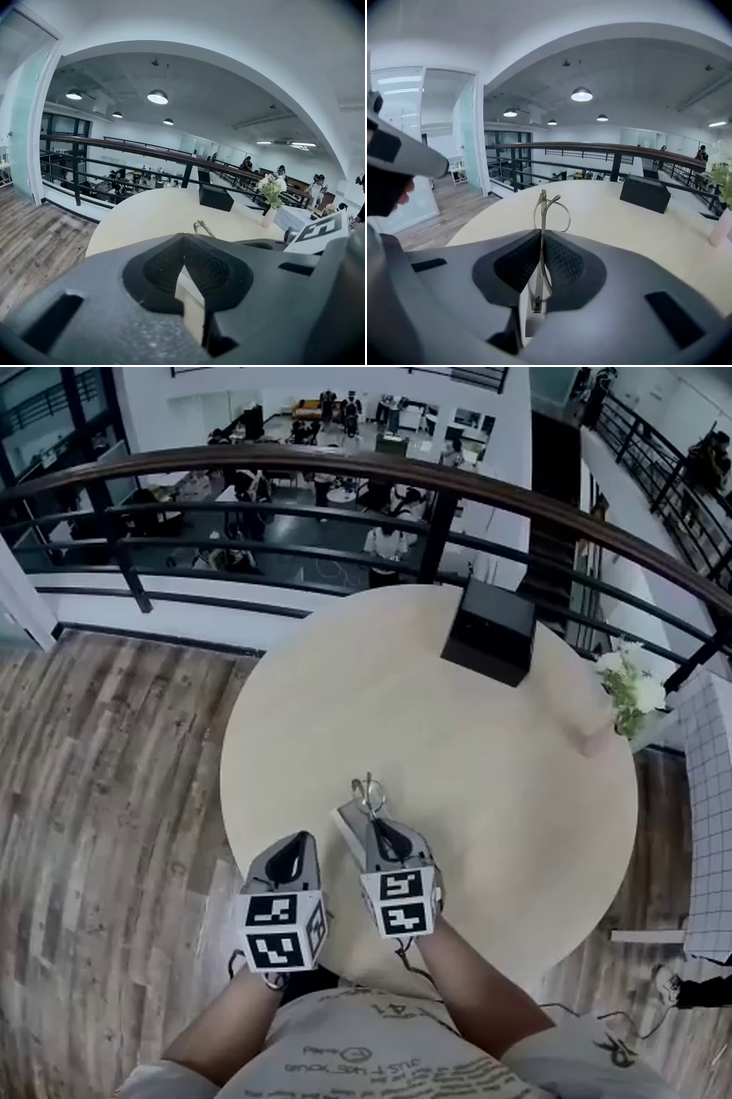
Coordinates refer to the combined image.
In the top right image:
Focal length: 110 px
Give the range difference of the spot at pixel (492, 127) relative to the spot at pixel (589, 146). Approx. 3.52 metres
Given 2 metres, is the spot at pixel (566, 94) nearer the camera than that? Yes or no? No
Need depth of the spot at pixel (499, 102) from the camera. Approx. 3.84 metres
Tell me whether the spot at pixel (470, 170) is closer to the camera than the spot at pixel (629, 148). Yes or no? No
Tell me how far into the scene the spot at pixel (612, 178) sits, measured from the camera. Approx. 0.83 metres
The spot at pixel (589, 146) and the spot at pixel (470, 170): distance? Approx. 2.39 metres
